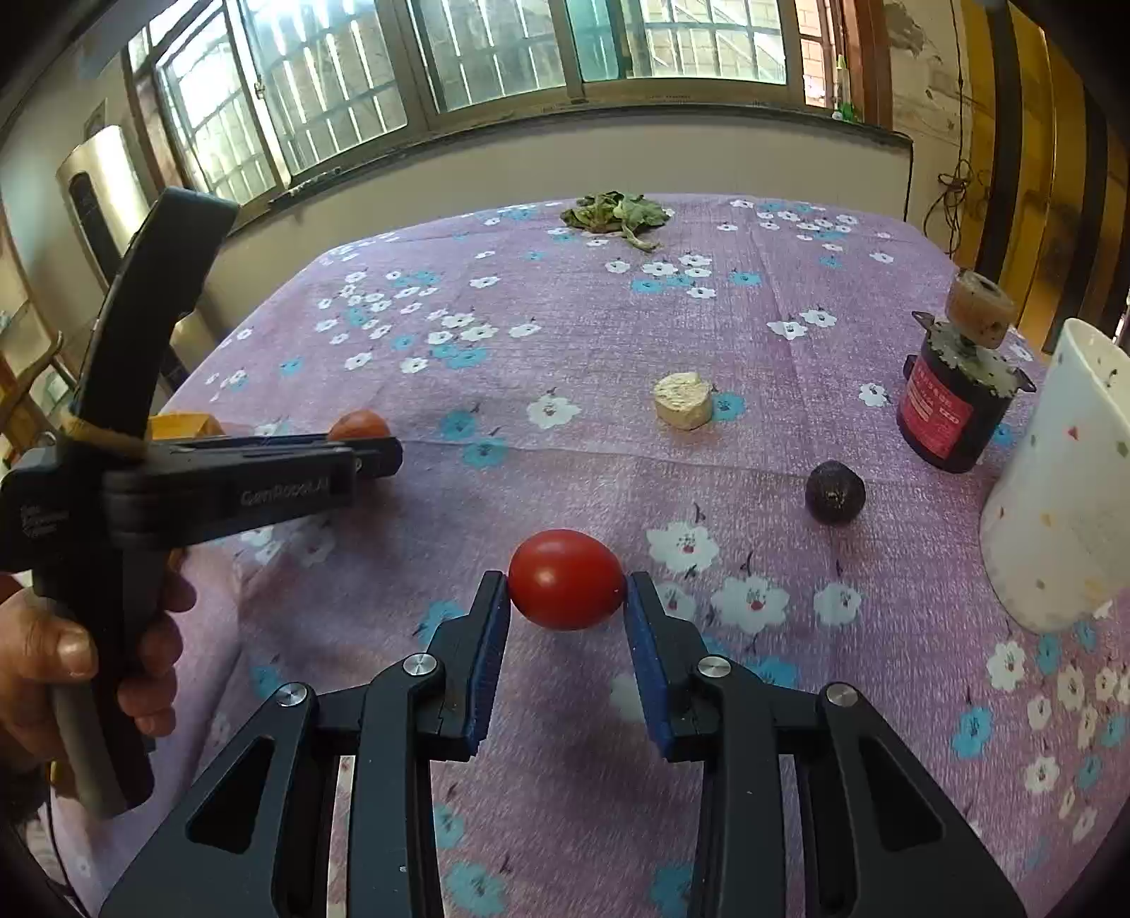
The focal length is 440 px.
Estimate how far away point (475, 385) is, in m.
0.249
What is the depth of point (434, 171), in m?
0.999
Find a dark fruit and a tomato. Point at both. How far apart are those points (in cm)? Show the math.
Dark fruit: pixel (833, 489), depth ≈ 14.4 cm
Tomato: pixel (566, 581), depth ≈ 10.8 cm
Difference in the image plane ≈ 10.6 cm
Depth difference = 14.4 − 10.8 = 3.6 cm
Straight-line distance = √(difference in the image plane² + depth difference²) = √(10.6² + 3.6²) = 11.2 cm
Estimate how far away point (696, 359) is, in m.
0.234
